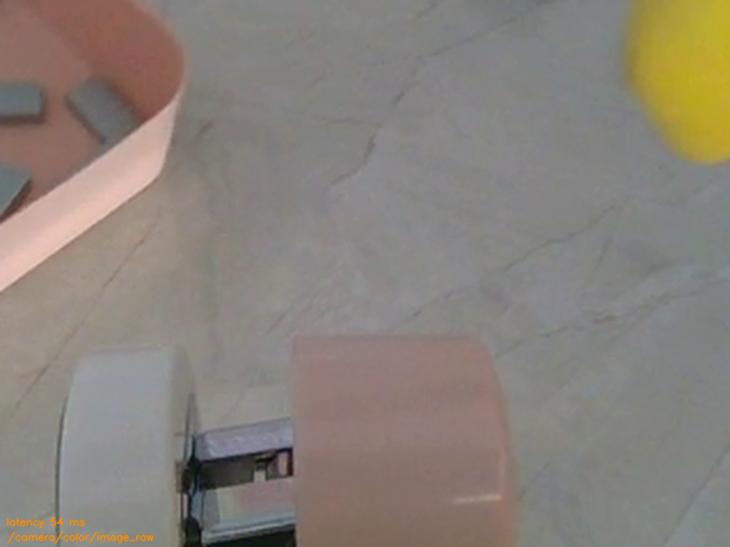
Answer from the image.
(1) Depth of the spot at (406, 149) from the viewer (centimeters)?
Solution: About 30.1 centimetres
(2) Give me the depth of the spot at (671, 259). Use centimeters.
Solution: About 30.0 centimetres
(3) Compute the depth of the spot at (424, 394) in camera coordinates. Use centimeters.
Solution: About 6.4 centimetres
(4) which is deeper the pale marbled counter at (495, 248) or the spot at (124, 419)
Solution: The pale marbled counter at (495, 248)
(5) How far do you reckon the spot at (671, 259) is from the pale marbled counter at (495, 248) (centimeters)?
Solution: About 5.9 centimetres
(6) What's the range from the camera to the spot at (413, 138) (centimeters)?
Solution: About 30.4 centimetres
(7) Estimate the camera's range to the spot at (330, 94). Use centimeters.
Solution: About 30.7 centimetres
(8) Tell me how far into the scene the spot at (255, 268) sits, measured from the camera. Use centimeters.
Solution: About 27.1 centimetres
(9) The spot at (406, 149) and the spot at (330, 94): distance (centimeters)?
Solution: About 3.3 centimetres
